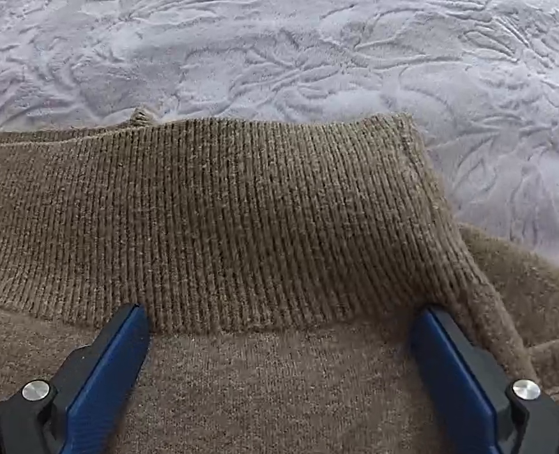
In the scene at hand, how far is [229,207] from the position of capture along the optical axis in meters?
0.12

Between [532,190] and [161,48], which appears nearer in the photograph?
[532,190]

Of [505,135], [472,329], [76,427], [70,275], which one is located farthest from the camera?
[505,135]

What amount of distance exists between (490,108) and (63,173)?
0.17 metres

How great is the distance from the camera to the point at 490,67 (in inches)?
6.15

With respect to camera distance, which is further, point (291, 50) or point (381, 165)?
point (291, 50)

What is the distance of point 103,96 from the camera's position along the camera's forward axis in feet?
0.52

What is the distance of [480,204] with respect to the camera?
12.7cm

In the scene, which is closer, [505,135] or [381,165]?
[381,165]

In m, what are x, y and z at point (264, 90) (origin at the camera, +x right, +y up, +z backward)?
(-0.006, 0.056, -0.155)

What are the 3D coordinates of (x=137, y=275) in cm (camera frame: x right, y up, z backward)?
(-4.3, -1.5, -11.4)

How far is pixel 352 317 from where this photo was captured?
0.11 m

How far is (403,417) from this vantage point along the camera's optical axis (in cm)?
9.4

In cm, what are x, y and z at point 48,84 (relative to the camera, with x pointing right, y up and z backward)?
(-11.5, 6.9, -16.2)

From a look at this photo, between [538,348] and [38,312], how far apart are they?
6.24 inches

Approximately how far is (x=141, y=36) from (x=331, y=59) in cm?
9.7

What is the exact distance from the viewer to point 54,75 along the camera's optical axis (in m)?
0.17

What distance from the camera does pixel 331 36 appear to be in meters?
0.17

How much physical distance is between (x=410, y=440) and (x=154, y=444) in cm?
6.9

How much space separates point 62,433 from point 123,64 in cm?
16.0

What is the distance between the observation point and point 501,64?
0.515 ft

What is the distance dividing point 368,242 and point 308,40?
0.357ft

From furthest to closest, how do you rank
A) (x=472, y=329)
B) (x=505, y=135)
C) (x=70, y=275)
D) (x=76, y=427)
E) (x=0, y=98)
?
(x=0, y=98), (x=505, y=135), (x=70, y=275), (x=472, y=329), (x=76, y=427)
